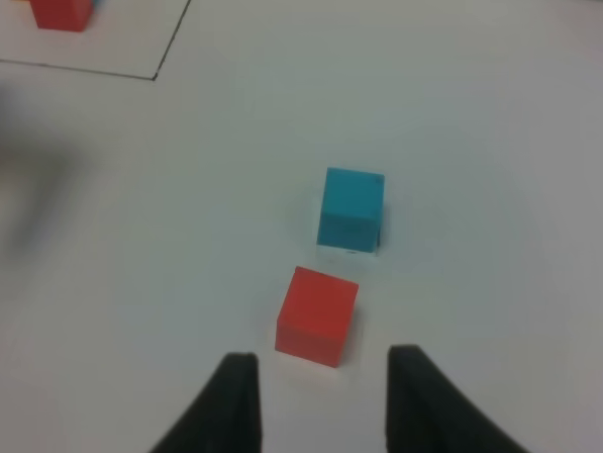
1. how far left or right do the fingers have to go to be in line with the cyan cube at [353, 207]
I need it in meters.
right 0.044 m
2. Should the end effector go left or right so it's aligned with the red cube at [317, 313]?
right
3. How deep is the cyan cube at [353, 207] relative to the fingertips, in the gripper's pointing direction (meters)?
0.283 m
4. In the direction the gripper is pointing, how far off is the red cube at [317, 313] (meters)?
0.215 m
